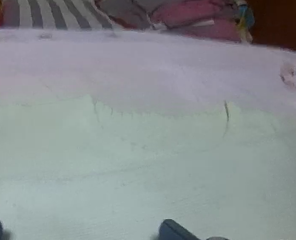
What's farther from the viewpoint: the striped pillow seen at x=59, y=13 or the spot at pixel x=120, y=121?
the striped pillow seen at x=59, y=13
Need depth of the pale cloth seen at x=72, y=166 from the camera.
213 mm
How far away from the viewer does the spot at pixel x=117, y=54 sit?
399 mm
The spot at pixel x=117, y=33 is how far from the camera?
486 mm
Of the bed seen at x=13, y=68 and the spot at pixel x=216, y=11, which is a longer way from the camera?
the spot at pixel x=216, y=11
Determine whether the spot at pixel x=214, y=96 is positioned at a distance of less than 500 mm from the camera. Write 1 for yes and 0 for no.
1
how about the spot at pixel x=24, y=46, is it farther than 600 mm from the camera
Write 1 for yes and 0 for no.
0
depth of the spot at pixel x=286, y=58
594 mm
